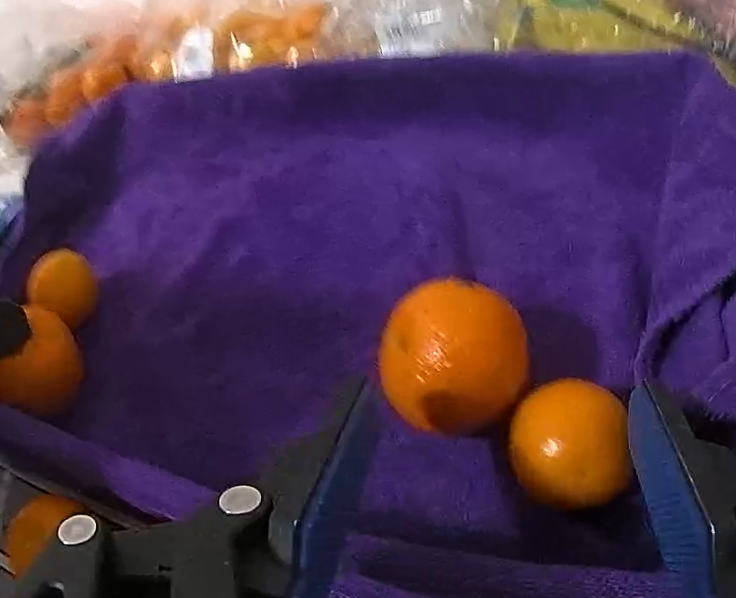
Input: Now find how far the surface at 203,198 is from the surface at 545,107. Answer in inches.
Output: 6.6in
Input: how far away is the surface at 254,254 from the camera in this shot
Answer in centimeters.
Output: 23.5cm
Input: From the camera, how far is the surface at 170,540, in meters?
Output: 0.080m
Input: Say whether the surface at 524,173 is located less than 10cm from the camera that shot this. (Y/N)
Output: N
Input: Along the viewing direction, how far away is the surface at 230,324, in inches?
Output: 8.4in
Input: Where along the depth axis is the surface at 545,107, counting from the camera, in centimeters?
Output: 22.2cm
